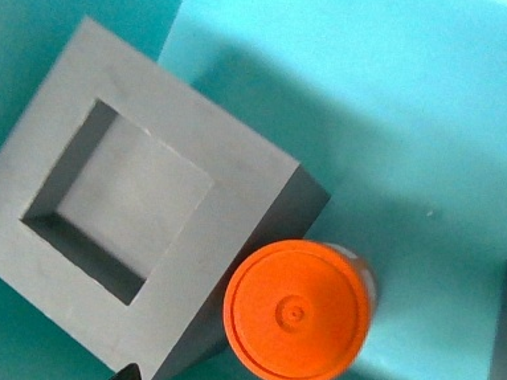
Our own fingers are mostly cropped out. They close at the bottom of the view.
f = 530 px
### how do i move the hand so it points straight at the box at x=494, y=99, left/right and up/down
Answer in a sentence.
Relative to where the gripper currently aims, the box at x=494, y=99 lies 0.07 metres right and 0.01 metres up.

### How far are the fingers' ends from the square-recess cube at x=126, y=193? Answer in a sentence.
The straight-line distance between the gripper tips and the square-recess cube at x=126, y=193 is 0.12 metres.

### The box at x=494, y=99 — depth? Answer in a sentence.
The box at x=494, y=99 appears at a camera distance of 0.23 metres.

